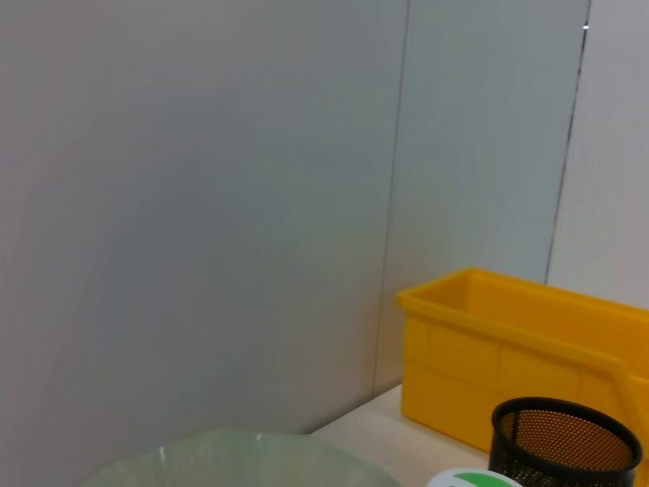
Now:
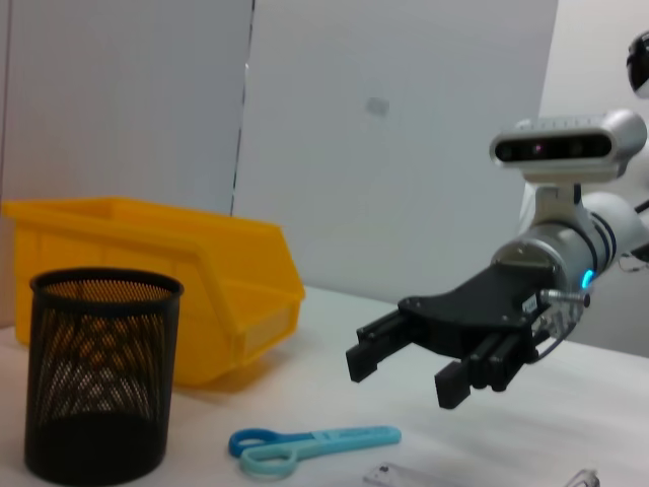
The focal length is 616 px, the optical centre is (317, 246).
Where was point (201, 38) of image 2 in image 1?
[538, 83]
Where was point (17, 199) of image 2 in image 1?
[393, 278]
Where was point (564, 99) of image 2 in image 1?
out of view
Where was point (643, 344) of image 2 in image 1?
out of view
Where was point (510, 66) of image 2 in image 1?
out of view
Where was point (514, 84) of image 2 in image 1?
out of view
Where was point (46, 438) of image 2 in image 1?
out of view
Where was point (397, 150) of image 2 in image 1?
out of view
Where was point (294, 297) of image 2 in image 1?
out of view
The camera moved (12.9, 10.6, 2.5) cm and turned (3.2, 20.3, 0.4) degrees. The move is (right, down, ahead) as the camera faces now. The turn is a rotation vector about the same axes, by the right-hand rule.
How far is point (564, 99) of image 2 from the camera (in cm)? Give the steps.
In image 1: out of view, so can't triangulate
Estimated depth: about 232.9 cm
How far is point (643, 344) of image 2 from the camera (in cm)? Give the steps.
In image 1: out of view, so can't triangulate
Estimated depth: about 233.7 cm
